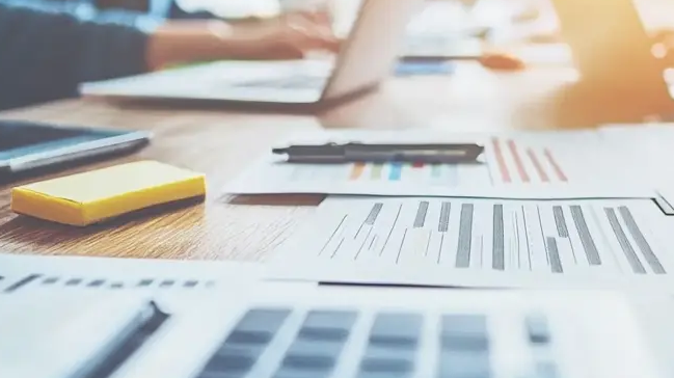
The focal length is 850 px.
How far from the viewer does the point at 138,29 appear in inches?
48.5

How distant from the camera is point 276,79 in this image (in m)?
1.21

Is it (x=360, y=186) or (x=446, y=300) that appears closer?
(x=446, y=300)

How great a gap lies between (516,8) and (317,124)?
242 centimetres

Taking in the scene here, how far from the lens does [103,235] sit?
47 centimetres

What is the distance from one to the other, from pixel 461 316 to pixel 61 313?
0.15 meters

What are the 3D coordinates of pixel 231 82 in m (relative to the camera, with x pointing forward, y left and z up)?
(1.16, 0.14, 0.14)

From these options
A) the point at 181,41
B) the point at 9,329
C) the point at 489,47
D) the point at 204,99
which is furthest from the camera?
the point at 489,47

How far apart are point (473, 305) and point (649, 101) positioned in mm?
739

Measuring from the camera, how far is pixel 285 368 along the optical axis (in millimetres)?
290

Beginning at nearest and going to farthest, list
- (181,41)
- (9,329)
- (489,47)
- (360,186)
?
1. (9,329)
2. (360,186)
3. (181,41)
4. (489,47)

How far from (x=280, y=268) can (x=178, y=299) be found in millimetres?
53

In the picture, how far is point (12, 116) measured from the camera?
35.8 inches

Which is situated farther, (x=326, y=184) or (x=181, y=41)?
(x=181, y=41)

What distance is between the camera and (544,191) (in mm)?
536

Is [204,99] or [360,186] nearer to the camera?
[360,186]

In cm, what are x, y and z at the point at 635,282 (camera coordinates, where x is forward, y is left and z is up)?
(36, -13, -4)

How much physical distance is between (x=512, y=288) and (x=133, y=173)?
27 centimetres

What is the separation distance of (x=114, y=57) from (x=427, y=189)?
765 millimetres

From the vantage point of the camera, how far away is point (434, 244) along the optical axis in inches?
16.8

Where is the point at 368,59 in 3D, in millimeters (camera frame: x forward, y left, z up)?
(1060, -40, 161)

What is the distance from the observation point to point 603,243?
1.38 feet

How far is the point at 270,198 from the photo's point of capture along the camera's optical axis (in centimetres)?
54
